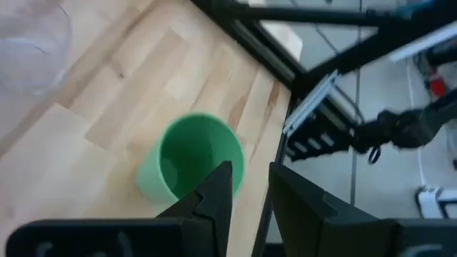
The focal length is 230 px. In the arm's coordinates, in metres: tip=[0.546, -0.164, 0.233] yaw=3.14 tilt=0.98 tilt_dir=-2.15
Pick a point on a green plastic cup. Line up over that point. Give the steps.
Green plastic cup: pixel (191, 165)
Spot straight below the gripper: (123, 207)
Error right in the picture ≈ 0.066 m
Error up in the picture ≈ 0.053 m
Picture right, in the arm's axes = (cos(yaw), sin(yaw)) = (cos(3.14), sin(3.14)) = (-1.000, 0.002)
Picture up, in the arm's axes = (-sin(yaw), cos(yaw)) = (-0.002, -1.000)
Move = error right × picture right + error up × picture up = 0.066 × (-1.000, 0.002) + 0.053 × (-0.002, -1.000) = (-0.066, -0.053) m
Target = tip + move = (0.546, -0.164) + (-0.066, -0.053) = (0.480, -0.217) m
Distance to move = √((-0.066)² + (-0.053)²) = 0.085 m
Lined up to begin with (within 0.02 m)? 0.085 ≥ 0.02, so no
